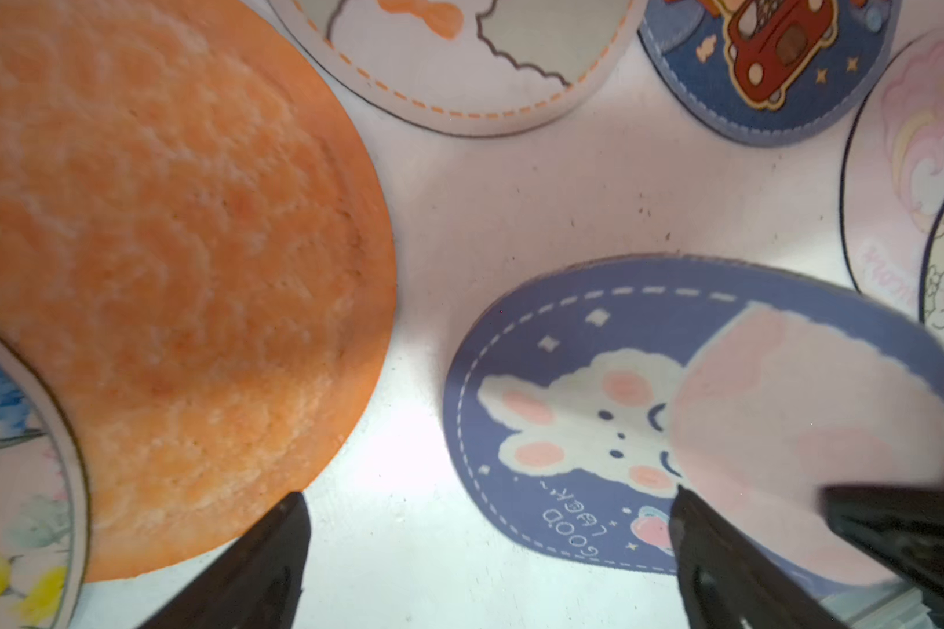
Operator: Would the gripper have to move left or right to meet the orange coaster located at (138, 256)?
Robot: left
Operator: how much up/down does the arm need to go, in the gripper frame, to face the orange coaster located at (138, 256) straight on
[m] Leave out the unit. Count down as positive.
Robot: -0.036
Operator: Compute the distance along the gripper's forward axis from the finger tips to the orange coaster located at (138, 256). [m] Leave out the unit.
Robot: 0.071
